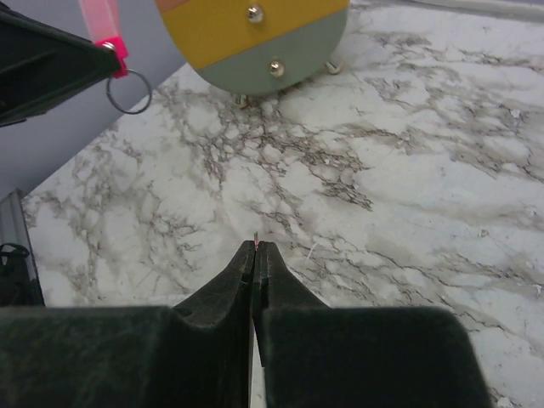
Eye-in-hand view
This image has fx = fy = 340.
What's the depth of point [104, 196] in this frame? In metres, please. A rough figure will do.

0.55 metres

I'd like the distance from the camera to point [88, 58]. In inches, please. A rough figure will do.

8 inches

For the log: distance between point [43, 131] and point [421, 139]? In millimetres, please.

690 millimetres

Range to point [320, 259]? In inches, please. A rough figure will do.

14 inches

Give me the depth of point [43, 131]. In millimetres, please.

660 millimetres

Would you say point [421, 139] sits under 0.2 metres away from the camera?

No

